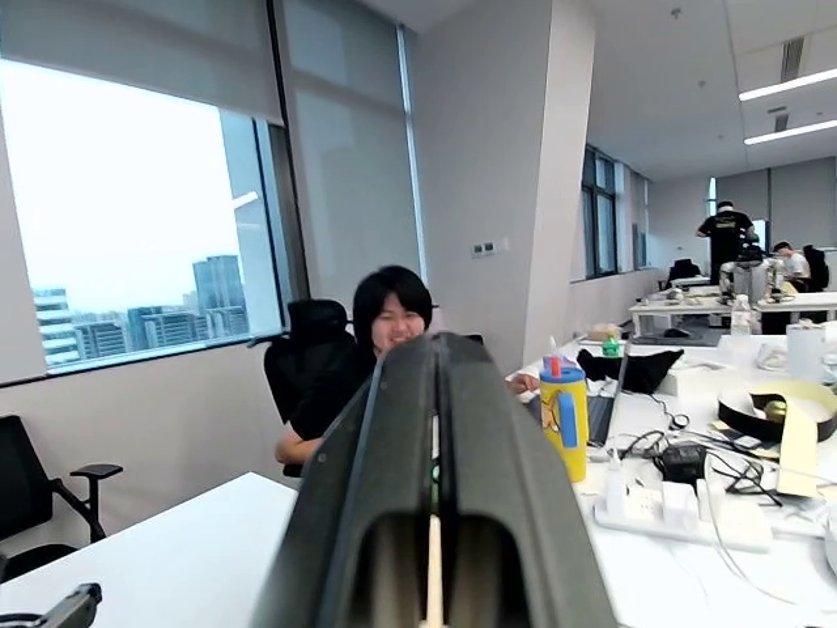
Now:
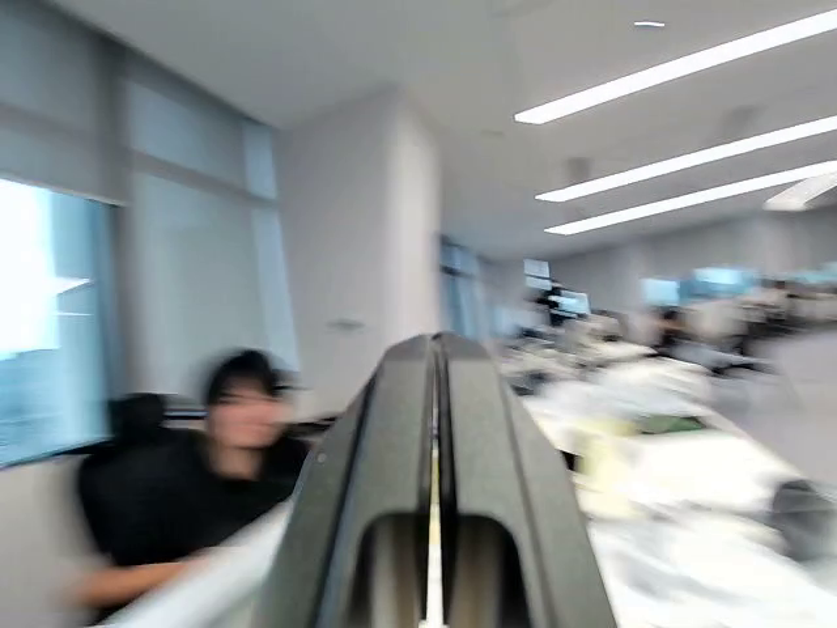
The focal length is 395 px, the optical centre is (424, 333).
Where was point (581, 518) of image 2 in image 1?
on the gripper
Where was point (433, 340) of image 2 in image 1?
on the gripper
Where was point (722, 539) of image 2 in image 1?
out of view
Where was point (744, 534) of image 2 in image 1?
out of view
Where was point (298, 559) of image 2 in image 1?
on the gripper
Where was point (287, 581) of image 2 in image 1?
on the gripper
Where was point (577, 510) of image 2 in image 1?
on the gripper
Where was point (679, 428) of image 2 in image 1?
out of view
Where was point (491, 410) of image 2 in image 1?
on the gripper
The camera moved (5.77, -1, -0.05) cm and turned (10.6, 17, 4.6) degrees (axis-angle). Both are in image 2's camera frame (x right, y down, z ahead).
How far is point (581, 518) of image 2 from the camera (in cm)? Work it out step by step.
In image 1: it moves with the camera, so can't triangulate
Depth by eye ≈ 5.7 cm
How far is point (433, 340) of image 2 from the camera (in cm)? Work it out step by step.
In image 1: it moves with the camera, so can't triangulate
Depth by eye ≈ 8.8 cm
